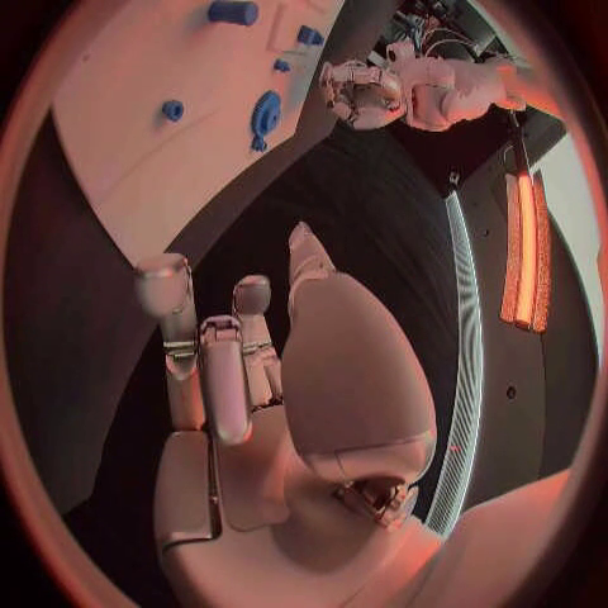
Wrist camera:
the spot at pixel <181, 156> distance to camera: 12.8 centimeters
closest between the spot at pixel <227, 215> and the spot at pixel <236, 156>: The spot at pixel <236, 156>
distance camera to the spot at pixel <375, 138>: 143.1 centimeters
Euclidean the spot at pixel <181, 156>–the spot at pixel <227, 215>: 19.4 centimeters
